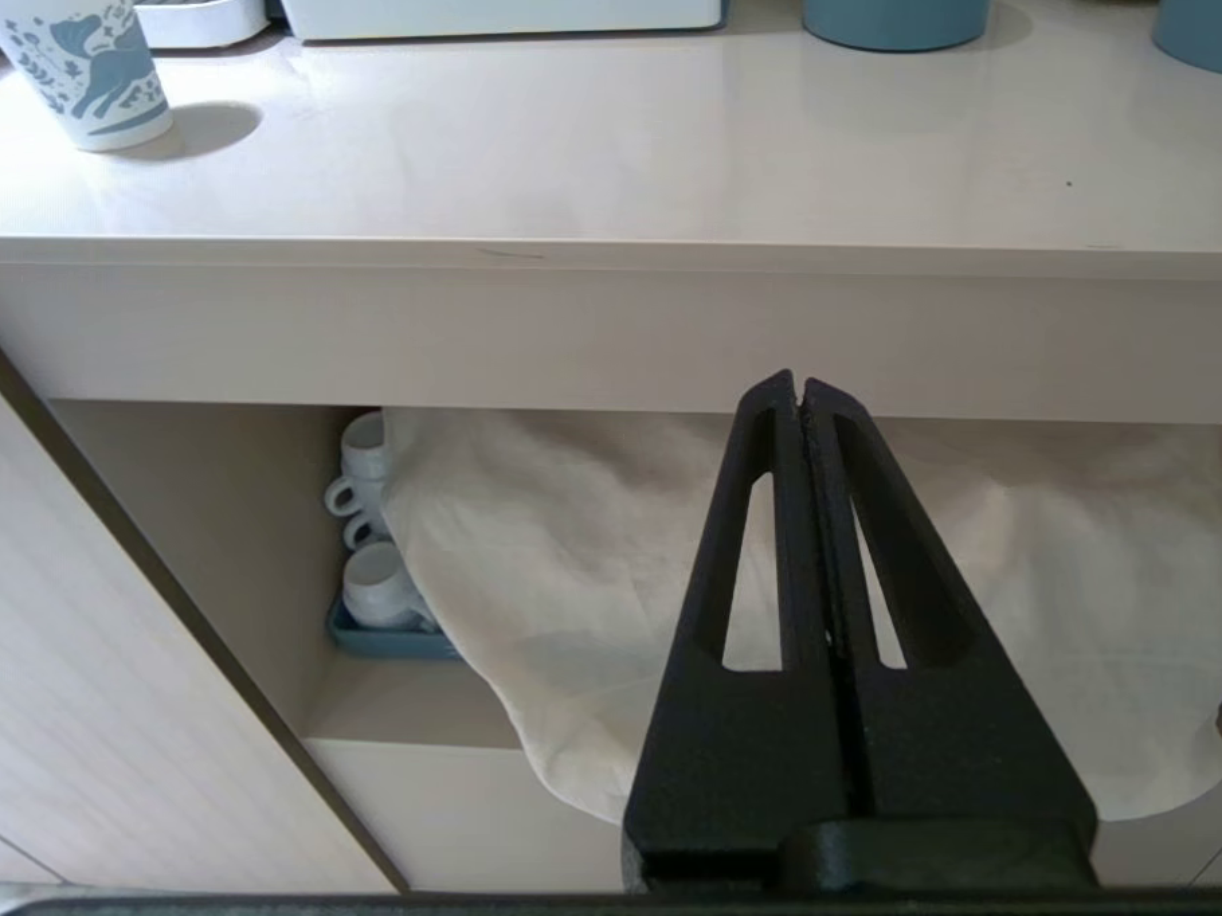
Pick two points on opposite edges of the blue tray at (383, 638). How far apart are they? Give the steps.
Actual size: about 11.2 cm
Endpoints: (326, 619), (445, 660)
Size in the image = sqrt((445 - 326)^2 + (660 - 619)^2) = 126 px
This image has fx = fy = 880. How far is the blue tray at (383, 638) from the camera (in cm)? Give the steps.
Depth = focal length * actual size / size in the image = 880 * 11.2 / 126 = 78.2 cm
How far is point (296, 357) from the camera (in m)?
0.44
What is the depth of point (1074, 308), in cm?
38.8
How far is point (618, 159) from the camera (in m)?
0.44
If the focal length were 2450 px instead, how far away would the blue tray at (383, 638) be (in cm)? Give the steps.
Depth = focal length * actual size / size in the image = 2450 * 11.2 / 126 = 217.8 cm
